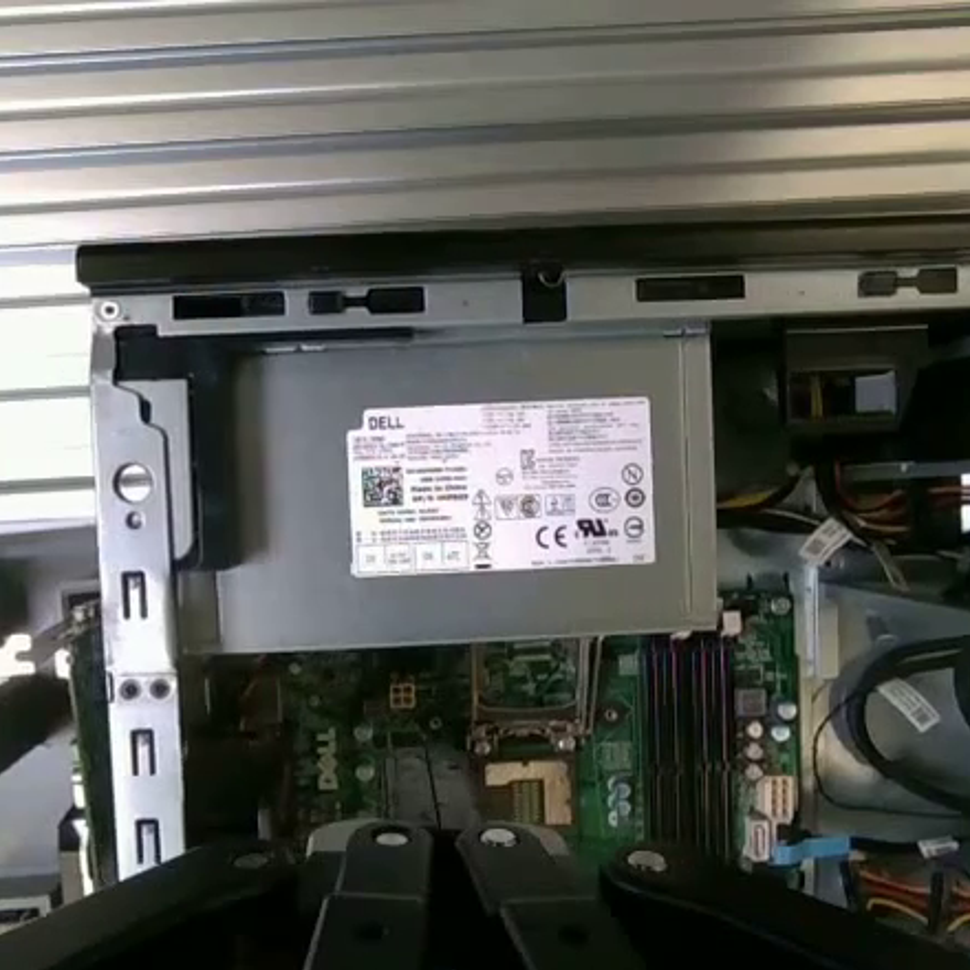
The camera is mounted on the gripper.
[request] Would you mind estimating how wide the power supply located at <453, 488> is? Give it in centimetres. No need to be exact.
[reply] roughly 8 cm
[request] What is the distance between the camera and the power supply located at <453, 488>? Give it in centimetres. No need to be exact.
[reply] roughly 22 cm
